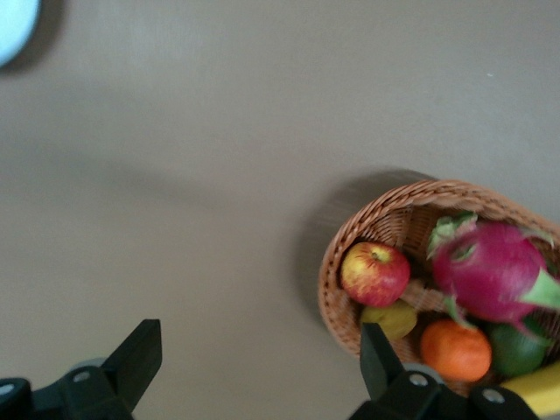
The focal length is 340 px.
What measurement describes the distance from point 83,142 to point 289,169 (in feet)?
0.81

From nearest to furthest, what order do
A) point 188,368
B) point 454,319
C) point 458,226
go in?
point 458,226 → point 454,319 → point 188,368

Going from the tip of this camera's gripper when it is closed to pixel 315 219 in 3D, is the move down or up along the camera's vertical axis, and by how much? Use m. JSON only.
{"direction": "up", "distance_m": 0.056}

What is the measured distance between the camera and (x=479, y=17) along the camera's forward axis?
354 mm

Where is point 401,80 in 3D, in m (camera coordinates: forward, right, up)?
(0.374, 0.131, 0.148)

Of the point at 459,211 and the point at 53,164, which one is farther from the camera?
the point at 53,164

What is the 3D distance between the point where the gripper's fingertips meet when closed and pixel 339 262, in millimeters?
225

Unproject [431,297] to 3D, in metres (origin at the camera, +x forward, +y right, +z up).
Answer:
(0.436, 0.193, -0.109)

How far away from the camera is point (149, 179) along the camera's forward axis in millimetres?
415

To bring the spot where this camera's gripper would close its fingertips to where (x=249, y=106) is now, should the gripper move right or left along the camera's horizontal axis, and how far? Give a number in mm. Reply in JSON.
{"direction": "left", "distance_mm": 27}

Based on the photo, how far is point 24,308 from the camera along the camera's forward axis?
1.553ft

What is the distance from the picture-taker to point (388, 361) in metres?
0.12

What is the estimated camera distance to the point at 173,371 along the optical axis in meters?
0.50

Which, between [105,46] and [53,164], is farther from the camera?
[53,164]

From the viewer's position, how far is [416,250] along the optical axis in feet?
1.35

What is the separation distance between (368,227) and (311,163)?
104mm

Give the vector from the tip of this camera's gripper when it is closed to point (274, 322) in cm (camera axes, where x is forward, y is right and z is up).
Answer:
(30.4, -0.1, -8.8)

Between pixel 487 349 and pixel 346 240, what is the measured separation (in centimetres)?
21.9

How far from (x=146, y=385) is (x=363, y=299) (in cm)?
27.1

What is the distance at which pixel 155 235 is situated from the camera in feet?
1.43

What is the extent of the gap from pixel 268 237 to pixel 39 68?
325 millimetres

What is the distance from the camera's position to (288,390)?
502 mm

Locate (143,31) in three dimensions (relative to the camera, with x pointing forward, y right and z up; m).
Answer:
(0.367, -0.151, 0.198)

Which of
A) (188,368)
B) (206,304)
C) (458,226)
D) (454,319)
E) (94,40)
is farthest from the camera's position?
(188,368)

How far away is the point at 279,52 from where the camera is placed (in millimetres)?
369

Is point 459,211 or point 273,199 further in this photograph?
point 273,199

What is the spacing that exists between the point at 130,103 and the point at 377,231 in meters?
0.33
